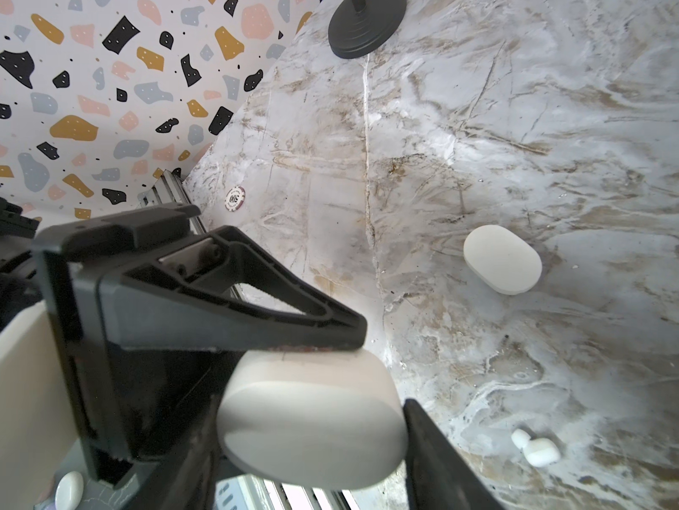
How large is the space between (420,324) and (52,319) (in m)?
0.26

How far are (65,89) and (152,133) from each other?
13.0 centimetres

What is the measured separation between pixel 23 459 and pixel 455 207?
32.3 cm

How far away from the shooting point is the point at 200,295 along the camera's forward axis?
0.09 meters

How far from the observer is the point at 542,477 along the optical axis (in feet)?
0.73

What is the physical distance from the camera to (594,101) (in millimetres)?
277

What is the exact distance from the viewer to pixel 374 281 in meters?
0.31

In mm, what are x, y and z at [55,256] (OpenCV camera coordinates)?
(-89, 0, 81)

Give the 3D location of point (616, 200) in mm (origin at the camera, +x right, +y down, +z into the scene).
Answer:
(219, -41, 251)

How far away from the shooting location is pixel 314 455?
0.09 m

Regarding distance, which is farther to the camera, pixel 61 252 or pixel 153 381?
pixel 153 381

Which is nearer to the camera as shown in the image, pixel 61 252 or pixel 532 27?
pixel 61 252

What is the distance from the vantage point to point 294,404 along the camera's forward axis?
82 millimetres

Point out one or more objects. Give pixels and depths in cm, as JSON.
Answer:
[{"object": "poker chip", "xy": [234, 199], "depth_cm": 44.1}]

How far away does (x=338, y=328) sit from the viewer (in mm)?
98

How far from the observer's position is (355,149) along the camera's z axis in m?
0.37

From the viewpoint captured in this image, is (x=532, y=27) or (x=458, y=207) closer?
(x=458, y=207)

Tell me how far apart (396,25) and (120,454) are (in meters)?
0.49
